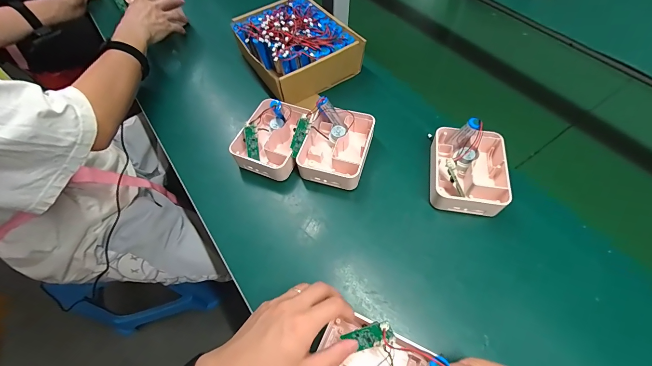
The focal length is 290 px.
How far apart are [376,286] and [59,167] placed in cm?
46.7

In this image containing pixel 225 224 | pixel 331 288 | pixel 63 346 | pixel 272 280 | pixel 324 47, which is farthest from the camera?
pixel 63 346

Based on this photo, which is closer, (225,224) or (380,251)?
(380,251)

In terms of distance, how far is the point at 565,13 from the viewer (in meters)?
0.748

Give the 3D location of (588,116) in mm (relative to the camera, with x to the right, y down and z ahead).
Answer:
(483, -123, 542)

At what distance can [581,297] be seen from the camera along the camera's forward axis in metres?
0.365

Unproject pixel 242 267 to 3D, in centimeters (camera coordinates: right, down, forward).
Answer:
(-11.6, 11.9, 41.0)

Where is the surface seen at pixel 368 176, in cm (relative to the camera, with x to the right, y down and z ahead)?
(6.9, -1.1, 47.8)

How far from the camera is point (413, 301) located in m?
0.373

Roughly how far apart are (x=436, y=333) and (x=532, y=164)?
316 mm

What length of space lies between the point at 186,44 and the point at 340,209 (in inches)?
21.93

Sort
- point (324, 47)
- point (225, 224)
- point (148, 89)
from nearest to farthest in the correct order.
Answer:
point (225, 224) < point (324, 47) < point (148, 89)

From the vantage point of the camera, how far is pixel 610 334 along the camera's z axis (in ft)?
1.125

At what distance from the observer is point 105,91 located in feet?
1.400

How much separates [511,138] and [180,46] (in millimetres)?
725

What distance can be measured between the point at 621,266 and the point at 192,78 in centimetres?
81.8

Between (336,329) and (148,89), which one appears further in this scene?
(148,89)

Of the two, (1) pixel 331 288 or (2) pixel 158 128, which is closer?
(1) pixel 331 288

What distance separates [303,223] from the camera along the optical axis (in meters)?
0.434

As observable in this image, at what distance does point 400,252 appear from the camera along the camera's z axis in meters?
0.406

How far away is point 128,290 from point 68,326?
17.3 cm

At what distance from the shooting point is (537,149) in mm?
500

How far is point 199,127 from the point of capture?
0.632 m
